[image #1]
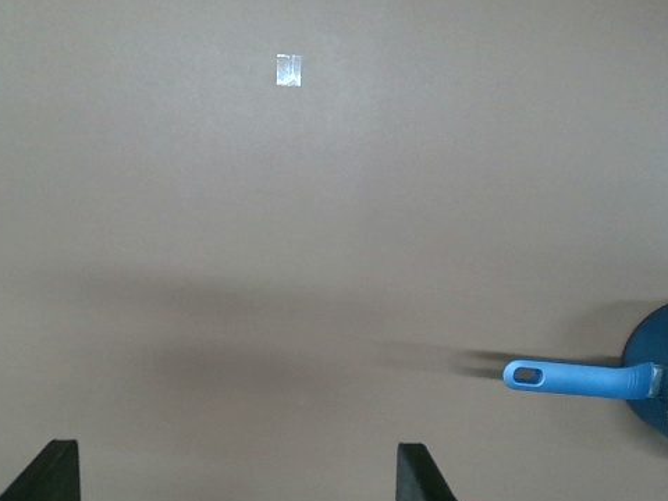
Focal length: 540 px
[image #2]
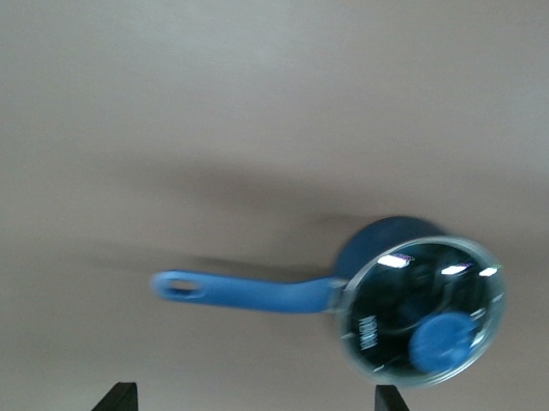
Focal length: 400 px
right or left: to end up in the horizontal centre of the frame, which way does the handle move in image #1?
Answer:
left
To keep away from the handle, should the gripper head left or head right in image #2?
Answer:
right
